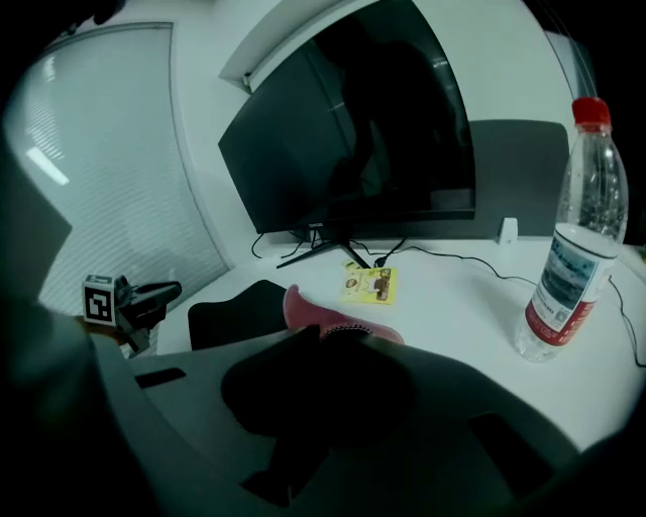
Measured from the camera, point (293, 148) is 0.277 m away.
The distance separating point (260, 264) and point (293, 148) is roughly 0.420 m.
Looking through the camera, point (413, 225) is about 0.342 m away.
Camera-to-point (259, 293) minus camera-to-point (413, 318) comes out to 0.179 m.
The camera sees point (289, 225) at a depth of 0.428 m.
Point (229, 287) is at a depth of 0.454 m.
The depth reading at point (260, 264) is 0.560 m.
